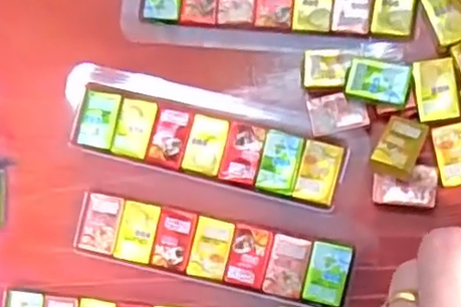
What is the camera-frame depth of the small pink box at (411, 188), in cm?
25.4
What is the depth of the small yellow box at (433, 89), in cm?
25.4
